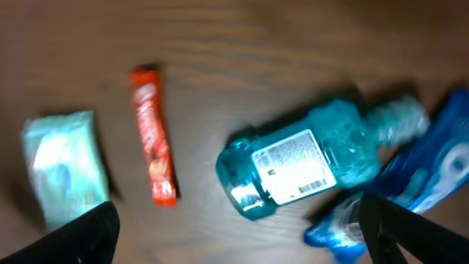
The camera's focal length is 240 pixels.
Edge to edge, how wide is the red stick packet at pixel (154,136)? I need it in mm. I'd say 29 mm.
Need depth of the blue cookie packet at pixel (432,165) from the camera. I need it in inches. It's about 7.4 in away.
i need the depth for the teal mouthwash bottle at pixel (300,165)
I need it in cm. Roughly 19.9 cm.
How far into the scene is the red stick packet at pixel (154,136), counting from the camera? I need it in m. The camera is 0.247 m from the red stick packet at pixel (154,136).
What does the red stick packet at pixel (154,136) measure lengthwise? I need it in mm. Somewhere around 155 mm.
